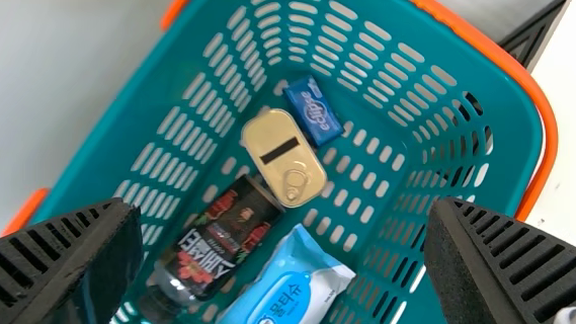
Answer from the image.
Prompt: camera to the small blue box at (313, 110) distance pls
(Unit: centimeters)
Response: Approximately 43.7cm.

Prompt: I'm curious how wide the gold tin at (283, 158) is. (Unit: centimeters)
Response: Best guess: 5.9cm.

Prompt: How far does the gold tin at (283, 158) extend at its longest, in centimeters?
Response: Around 10.1cm long.

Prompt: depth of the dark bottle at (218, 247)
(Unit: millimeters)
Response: The dark bottle at (218, 247) sits about 370mm away.

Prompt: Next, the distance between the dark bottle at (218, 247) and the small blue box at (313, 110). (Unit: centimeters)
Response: Roughly 17.8cm.

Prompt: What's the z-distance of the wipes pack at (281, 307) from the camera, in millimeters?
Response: That's 383mm.

